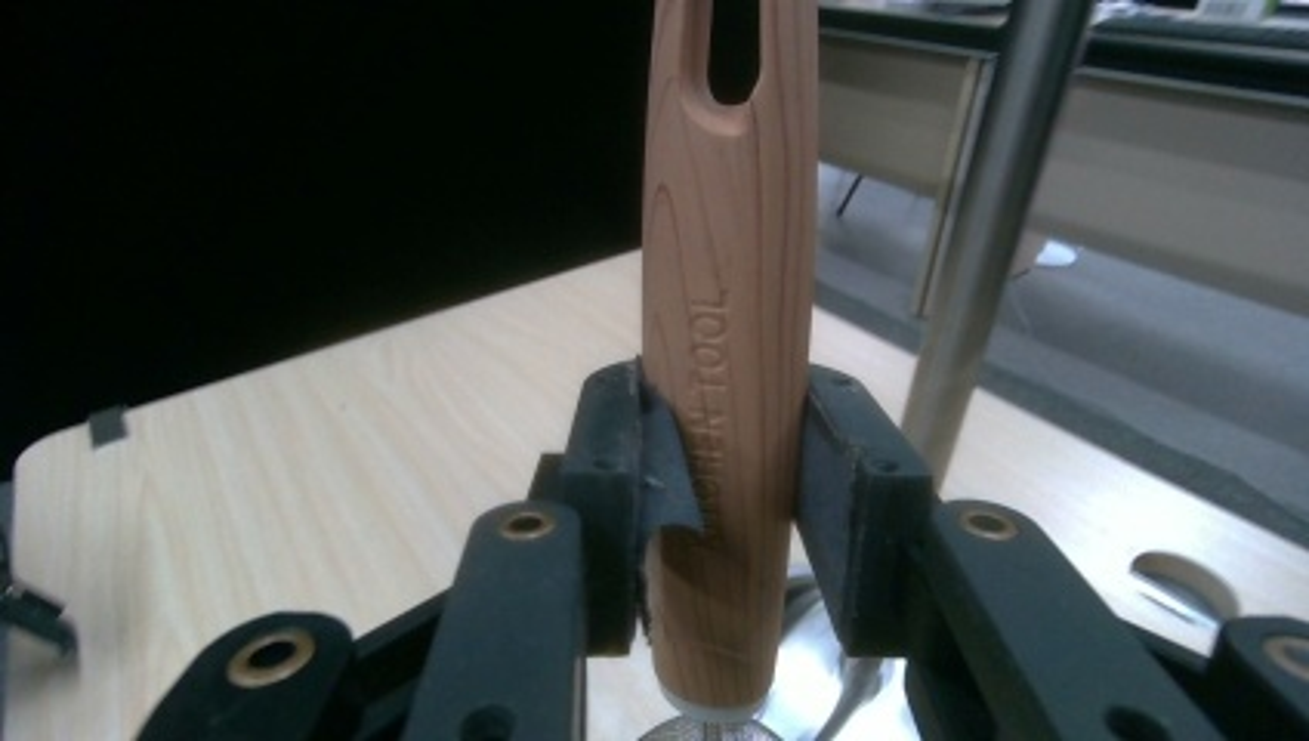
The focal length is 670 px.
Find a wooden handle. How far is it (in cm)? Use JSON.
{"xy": [730, 152], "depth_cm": 8.6}
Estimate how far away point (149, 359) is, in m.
1.012
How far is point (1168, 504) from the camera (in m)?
0.410
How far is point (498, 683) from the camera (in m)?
0.052
